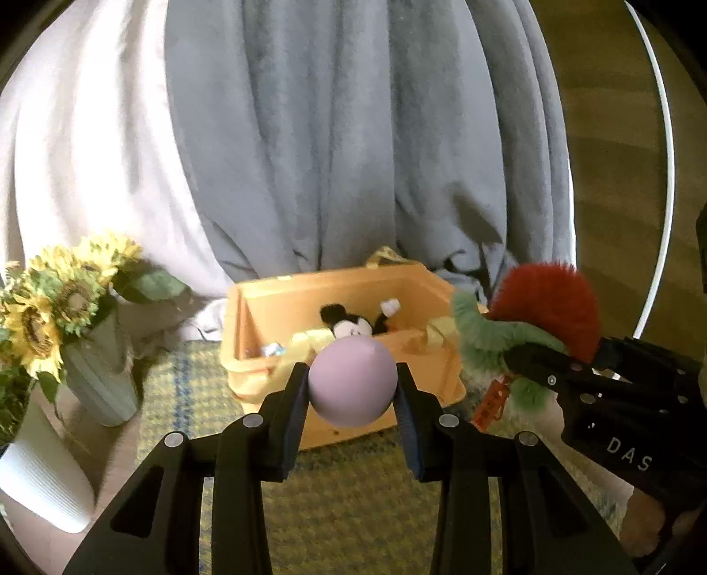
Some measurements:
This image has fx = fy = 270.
A box must be placed so both the red plush seen at (548,296) and the smooth lilac soft ball are to its right in the image. Which one should it sit just beside, the smooth lilac soft ball or the red plush seen at (548,296)?
Answer: the smooth lilac soft ball
Measuring horizontal pixel position from the image's left edge, is the red plush seen at (548,296) farther from that edge than the black-and-white mouse plush seen at (344,324)?
Answer: yes
Would the black-and-white mouse plush seen at (344,324) lead if the smooth lilac soft ball and the black-and-white mouse plush seen at (344,324) got reeled in toward the camera together?
Answer: no
With only the camera's flash as light, would the black-and-white mouse plush seen at (344,324) receive less flash light than the smooth lilac soft ball?
Answer: yes
